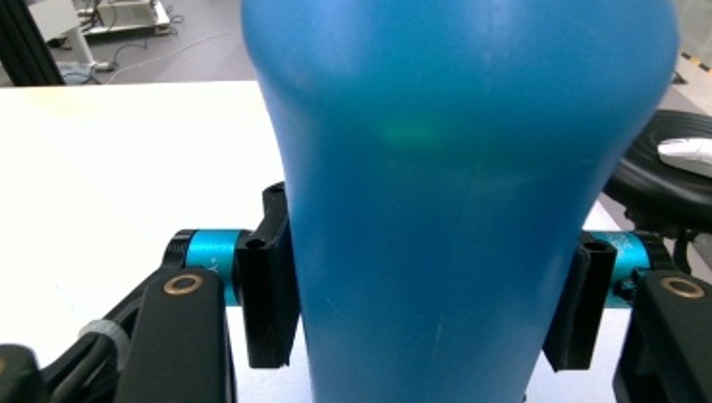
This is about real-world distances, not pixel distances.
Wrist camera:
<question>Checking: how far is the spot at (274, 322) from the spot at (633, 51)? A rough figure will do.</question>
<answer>3 in</answer>
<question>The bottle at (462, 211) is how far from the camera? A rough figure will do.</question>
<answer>2 in</answer>
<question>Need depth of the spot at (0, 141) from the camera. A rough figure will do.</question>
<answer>14 in</answer>
